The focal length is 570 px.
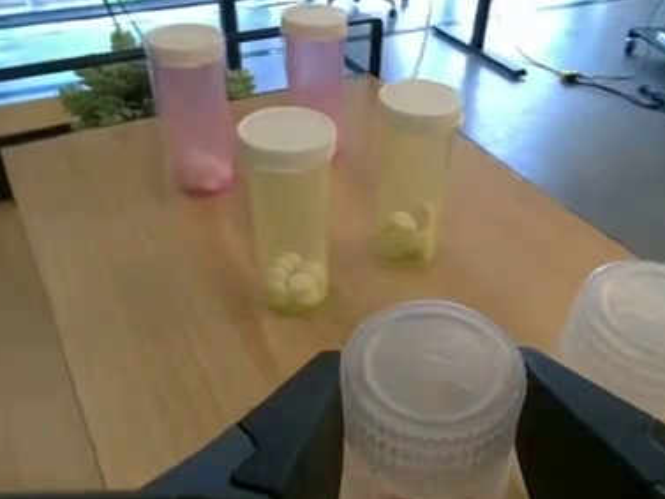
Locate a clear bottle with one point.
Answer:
(429,420)

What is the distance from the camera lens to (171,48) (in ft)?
0.664

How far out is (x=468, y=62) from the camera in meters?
2.972

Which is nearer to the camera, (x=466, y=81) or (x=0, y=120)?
(x=0, y=120)

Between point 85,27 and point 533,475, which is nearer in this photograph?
point 533,475

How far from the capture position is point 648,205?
1994mm

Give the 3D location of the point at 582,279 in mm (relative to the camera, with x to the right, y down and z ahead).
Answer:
(92, 11, 201)

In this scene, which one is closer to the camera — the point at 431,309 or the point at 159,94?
the point at 431,309

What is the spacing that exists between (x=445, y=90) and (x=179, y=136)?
106 millimetres

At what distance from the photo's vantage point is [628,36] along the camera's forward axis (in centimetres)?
321.6

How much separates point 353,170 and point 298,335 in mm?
102

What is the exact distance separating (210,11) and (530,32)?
1.827m

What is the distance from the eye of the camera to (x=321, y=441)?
0.078 m

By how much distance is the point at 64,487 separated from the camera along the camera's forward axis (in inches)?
11.51

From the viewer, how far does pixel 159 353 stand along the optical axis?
0.174 m

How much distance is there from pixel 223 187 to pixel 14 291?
242mm

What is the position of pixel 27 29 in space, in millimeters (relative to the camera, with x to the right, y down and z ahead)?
(-1584, -1147, 3145)

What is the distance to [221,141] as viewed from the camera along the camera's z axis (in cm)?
23.1
